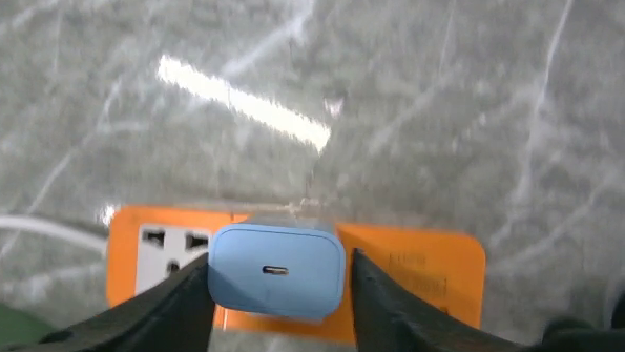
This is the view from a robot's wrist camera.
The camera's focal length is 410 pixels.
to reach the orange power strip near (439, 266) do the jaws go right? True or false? true
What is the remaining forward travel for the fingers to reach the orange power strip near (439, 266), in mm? around 7 mm
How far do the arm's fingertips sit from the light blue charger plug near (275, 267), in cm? around 1.8 cm
